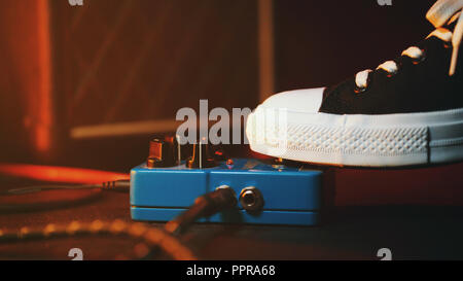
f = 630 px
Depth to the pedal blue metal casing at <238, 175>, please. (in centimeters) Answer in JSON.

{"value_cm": 37.4}

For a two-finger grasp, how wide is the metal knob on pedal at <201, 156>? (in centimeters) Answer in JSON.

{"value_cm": 1.6}

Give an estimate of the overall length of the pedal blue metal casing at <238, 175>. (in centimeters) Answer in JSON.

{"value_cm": 11.3}

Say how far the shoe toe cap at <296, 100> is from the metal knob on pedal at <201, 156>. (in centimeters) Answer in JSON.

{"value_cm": 7.1}

